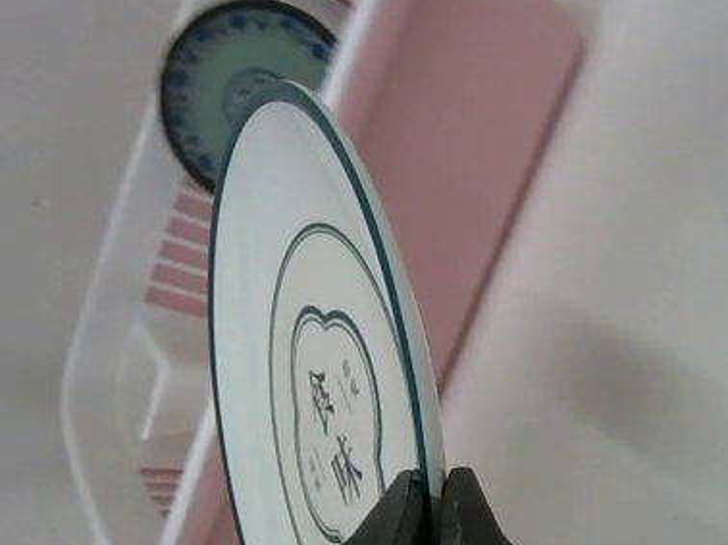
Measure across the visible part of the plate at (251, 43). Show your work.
Real size ≈ 13.4 cm
Opposite edges: (168, 138), (299, 10)
Size in pixels = sqrt((299 - 168)^2 + (138 - 10)^2) = 183 px
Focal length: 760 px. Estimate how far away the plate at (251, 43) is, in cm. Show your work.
Distance from the camera = focal length * real size / size in pixels = 760 * 13.4 / 183 = 55.7 cm
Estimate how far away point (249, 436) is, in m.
0.258
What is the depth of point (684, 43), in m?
0.390
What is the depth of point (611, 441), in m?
0.376
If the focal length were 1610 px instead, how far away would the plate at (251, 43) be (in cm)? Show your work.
Distance from the camera = focal length * real size / size in pixels = 1610 * 13.4 / 183 = 117.9 cm
